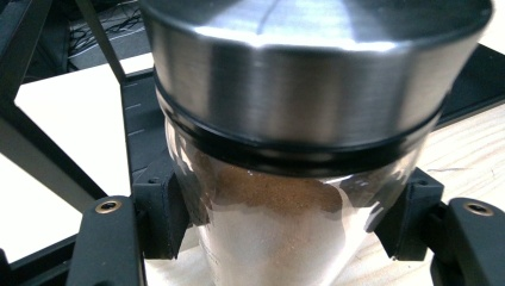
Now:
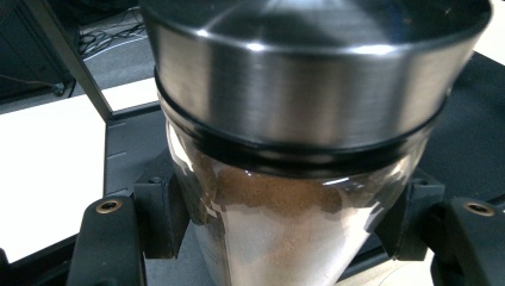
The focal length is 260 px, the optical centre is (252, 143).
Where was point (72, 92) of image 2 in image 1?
hidden
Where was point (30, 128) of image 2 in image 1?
[51, 93]
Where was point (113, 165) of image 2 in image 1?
[131, 113]
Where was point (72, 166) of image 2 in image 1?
[93, 119]
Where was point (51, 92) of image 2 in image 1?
hidden
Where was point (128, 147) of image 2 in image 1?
[142, 100]
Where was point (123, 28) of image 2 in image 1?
[112, 23]
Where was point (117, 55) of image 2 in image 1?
hidden
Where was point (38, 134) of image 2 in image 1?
[59, 97]
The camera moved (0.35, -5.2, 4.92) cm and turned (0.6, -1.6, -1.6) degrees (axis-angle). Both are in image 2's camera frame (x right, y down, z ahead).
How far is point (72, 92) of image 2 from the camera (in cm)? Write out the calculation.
In image 1: hidden, so can't triangulate
Estimated depth ~ 159.9 cm
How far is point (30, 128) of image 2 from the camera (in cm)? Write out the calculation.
In image 1: (51, 93)
Lens distortion: small
With the camera's turn undone = (51, 93) rotated by (-0.6, 1.6, 1.6) degrees = (64, 91)
Parallax in y = 91 - 128 = -37 px
Pixels from centre = 91 - 143 = -52 px
Depth = (focal length * move down - pixels from centre * move ahead) / parallax = (260 * (-5.2) - (-52) * 4.92) / (-37) = (-1352 - (-255.84)) / (-37) = -1096.16 / (-37) = 29.6 cm
